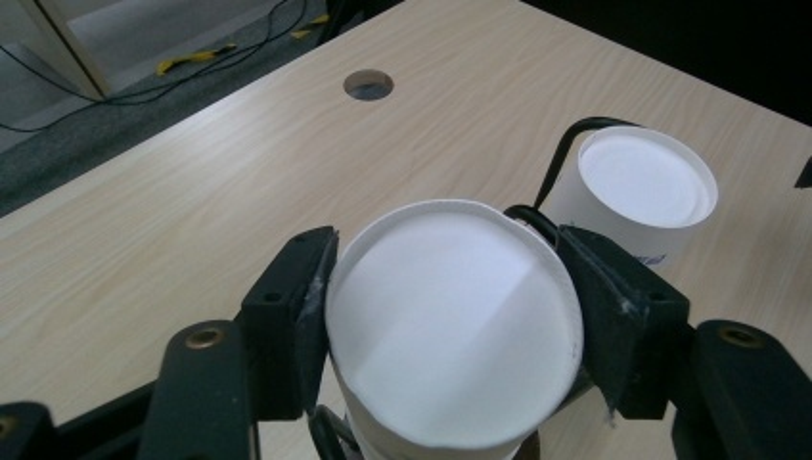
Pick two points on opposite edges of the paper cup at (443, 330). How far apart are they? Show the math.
Physical size: about 4.9 cm
Opposite edges: (328, 330), (581, 330)
Size in the image = 581 - 328 = 253 px
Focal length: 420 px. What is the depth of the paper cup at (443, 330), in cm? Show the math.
Depth = focal length * physical size / size in the image = 420 * 4.9 / 253 = 8.1 cm
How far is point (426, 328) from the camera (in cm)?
8.1
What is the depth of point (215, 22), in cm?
156.7
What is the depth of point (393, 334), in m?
0.081
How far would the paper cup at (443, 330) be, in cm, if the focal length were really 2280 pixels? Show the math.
Depth = focal length * physical size / size in the image = 2280 * 4.9 / 253 = 44.2 cm
